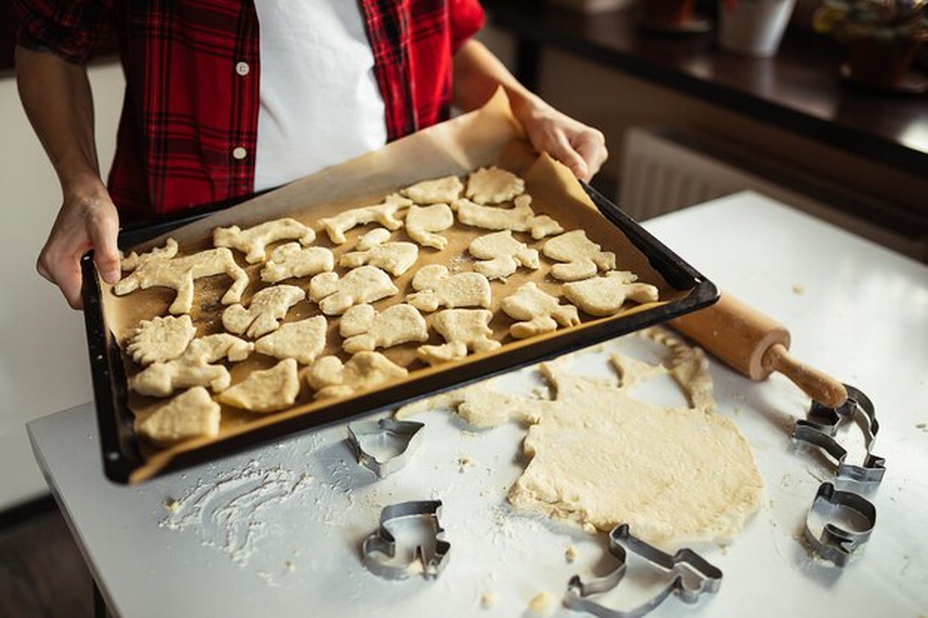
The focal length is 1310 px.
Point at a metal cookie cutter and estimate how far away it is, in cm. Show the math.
Location: (829, 427)
Edge pixels: (816, 402), (879, 480)
Apparent span = √((879 - 816)² + (480 - 402)²) = 100 px
Actual span ≈ 7.0 cm
Depth = focal length · actual span / apparent span = 1310 · 7.0 / 100 = 91.7 cm
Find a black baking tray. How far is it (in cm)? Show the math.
Location: (371, 402)
Edge pixels: (95, 397), (718, 291)
Apparent span = √((718 - 95)² + (397 - 291)²) = 632 px
Actual span ≈ 39.0 cm
Depth = focal length · actual span / apparent span = 1310 · 39.0 / 632 = 80.8 cm
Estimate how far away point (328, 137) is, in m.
1.01
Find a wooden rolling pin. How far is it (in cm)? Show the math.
Location: (755, 347)
Edge pixels: (691, 313), (847, 397)
Apparent span = √((847 - 691)² + (397 - 313)²) = 177 px
Actual span ≈ 13.0 cm
Depth = focal length · actual span / apparent span = 1310 · 13.0 / 177 = 96.2 cm
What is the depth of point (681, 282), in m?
0.90
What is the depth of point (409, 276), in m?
0.94
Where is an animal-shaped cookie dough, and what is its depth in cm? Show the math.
Location: (180, 273)
Edge pixels: (123, 271), (246, 274)
Apparent span = √((246 - 123)² + (274 - 271)²) = 123 px
Actual span ≈ 8.7 cm
Depth = focal length · actual span / apparent span = 1310 · 8.7 / 123 = 92.7 cm
